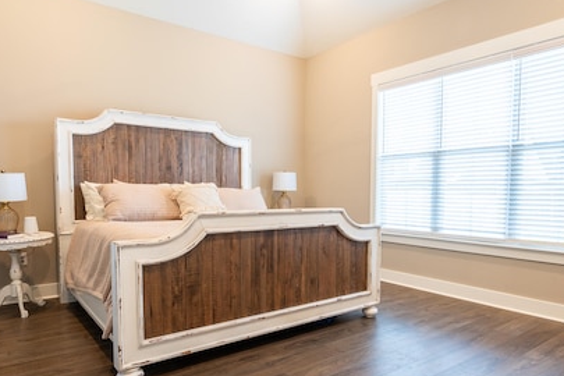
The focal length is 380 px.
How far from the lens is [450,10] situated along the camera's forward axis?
359 centimetres

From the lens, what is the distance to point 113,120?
12.9 feet

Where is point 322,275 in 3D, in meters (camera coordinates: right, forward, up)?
(0.30, 2.68, -0.63)

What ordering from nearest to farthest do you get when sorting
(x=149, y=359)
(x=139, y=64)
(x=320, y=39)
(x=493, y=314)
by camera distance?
(x=149, y=359)
(x=493, y=314)
(x=139, y=64)
(x=320, y=39)

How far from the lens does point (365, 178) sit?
450 centimetres

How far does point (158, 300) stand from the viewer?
2060 mm

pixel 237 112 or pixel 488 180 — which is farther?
pixel 237 112

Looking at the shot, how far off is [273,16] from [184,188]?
245cm

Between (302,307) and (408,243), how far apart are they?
1.83 m

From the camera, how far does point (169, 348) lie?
2.08 m

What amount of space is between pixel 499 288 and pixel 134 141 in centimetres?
372

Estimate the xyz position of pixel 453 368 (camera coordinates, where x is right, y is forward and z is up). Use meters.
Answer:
(0.98, 2.04, -1.03)

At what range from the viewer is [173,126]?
4.23m

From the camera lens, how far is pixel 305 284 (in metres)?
2.60

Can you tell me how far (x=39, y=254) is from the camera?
3.70m

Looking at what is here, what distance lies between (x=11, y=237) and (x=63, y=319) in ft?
2.43

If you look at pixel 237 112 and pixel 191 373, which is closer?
pixel 191 373

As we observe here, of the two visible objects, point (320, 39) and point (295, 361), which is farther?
point (320, 39)

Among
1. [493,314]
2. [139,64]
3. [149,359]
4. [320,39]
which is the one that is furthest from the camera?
[320,39]

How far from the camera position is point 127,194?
3560 millimetres

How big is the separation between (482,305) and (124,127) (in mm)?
3766

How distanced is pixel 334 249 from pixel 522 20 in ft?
7.98

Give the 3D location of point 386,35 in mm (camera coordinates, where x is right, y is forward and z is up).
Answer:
(1166, 4239, 1661)
